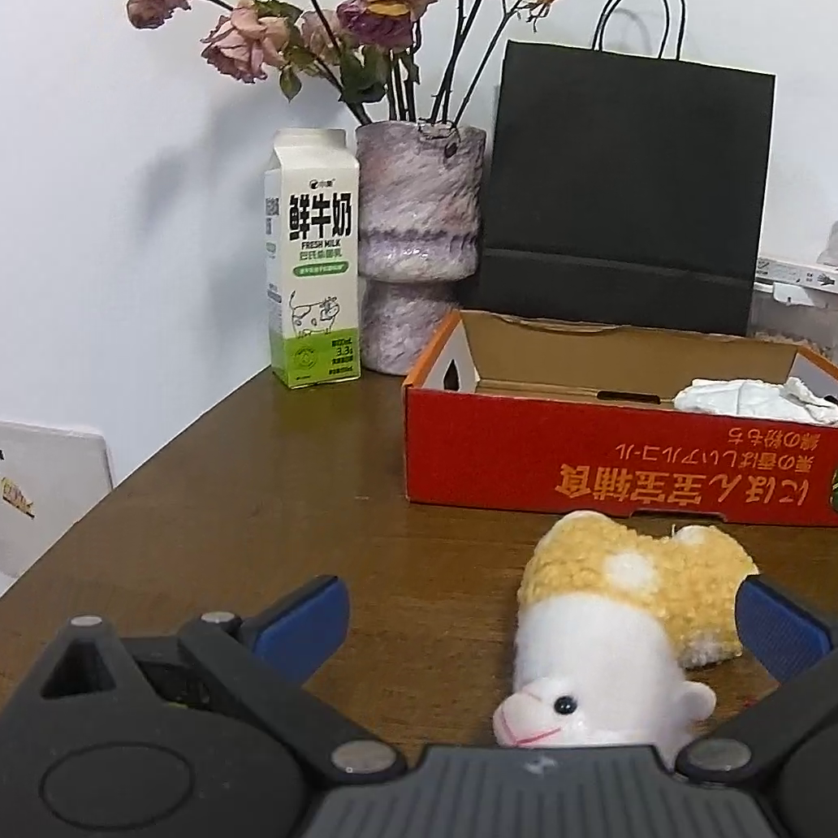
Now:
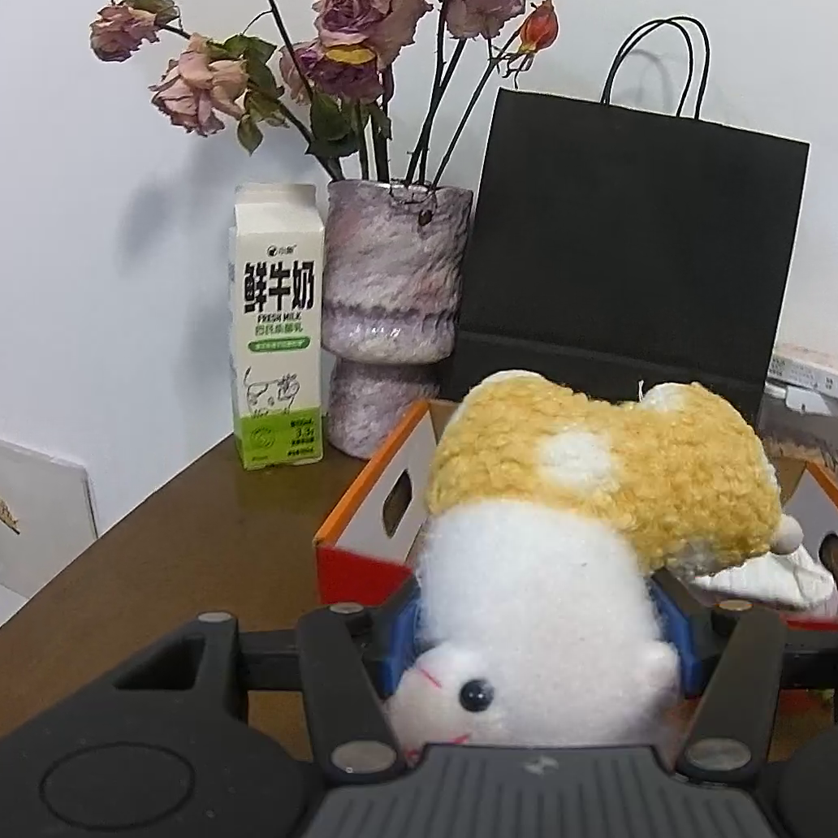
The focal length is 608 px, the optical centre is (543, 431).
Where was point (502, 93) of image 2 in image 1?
[510, 45]
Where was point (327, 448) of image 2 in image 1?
[363, 368]
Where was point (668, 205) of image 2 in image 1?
[660, 132]
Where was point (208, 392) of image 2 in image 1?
[230, 343]
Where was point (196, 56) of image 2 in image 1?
[246, 11]
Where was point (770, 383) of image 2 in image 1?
[758, 282]
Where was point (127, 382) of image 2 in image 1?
[146, 343]
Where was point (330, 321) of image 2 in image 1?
[365, 248]
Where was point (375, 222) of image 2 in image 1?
[405, 157]
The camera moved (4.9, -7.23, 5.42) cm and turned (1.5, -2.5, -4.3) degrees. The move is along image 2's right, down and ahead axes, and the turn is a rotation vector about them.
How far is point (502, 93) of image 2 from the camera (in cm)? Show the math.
Match in image 1: (510, 45)
Lens distortion: too large to triangulate
Estimated depth: about 42.2 cm
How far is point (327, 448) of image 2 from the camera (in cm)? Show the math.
Match in image 1: (363, 368)
Lens distortion: too large to triangulate
Estimated depth: about 53.3 cm
